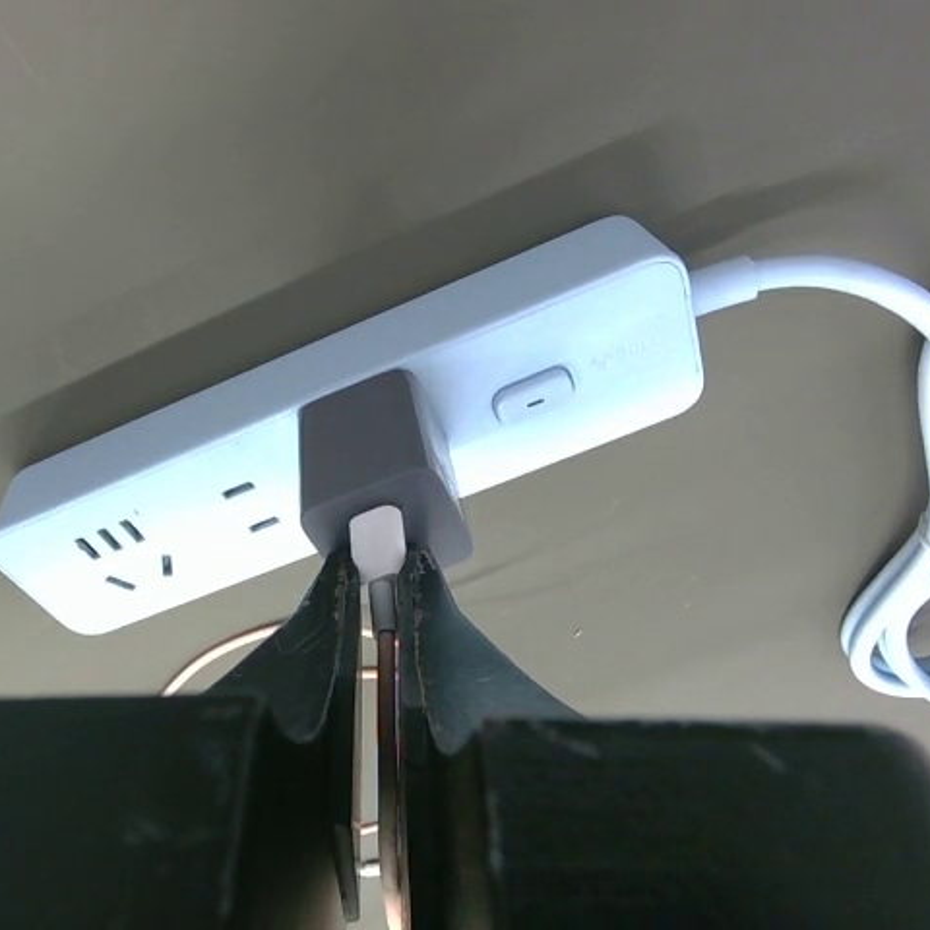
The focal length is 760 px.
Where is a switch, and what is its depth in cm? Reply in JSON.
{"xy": [541, 392], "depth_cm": 16.6}
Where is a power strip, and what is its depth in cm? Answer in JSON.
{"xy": [553, 353], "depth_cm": 16.2}
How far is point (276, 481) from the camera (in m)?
0.178
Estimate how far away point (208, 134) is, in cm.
15.2
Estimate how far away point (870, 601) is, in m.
0.263
